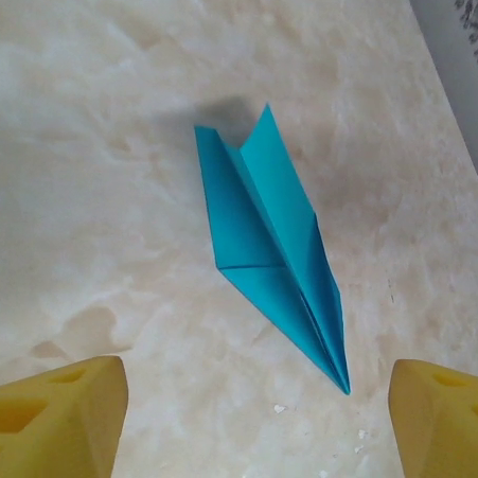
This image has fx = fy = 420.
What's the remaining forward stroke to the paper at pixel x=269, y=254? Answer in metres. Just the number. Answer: 0.182
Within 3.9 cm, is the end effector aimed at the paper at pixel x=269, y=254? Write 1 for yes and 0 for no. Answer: 0
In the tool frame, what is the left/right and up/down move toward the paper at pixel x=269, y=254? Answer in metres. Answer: right 0.008, then down 0.072
